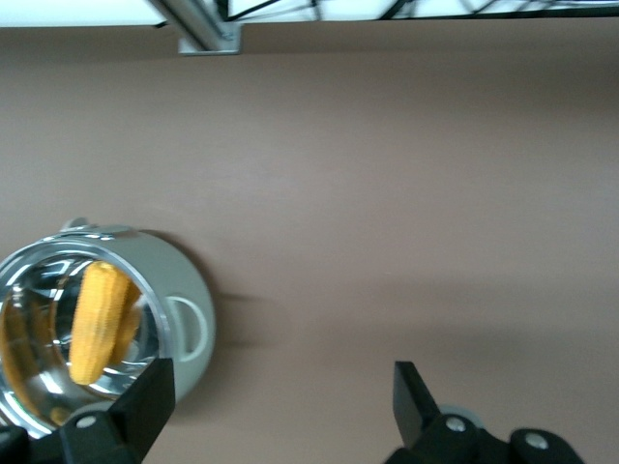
[request] In which lateral direction, left or right, does the corn at (103, 289) sit relative to the gripper? Tell me briefly.
[reply] Left for the corn at (103, 289).
[request] would 40 cm of forward travel leave the gripper short of the corn at (103, 289)
[reply] No
